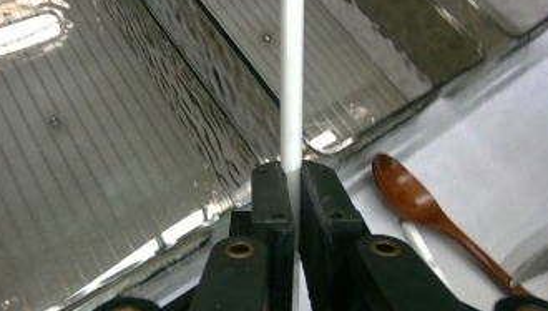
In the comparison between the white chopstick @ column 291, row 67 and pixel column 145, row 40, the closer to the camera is the white chopstick @ column 291, row 67.
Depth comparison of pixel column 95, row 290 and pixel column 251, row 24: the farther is pixel column 251, row 24.
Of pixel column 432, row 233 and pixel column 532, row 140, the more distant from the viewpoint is pixel column 532, row 140.
